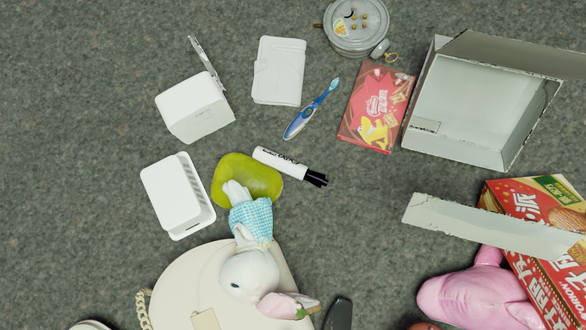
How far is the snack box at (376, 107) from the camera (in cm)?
67.0
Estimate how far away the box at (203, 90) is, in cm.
65.3
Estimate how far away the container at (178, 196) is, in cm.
65.4
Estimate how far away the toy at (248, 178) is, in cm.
64.8
